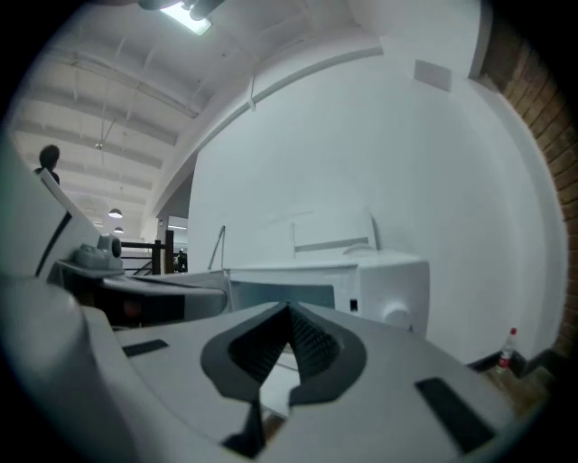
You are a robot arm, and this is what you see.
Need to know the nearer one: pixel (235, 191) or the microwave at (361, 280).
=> the microwave at (361, 280)
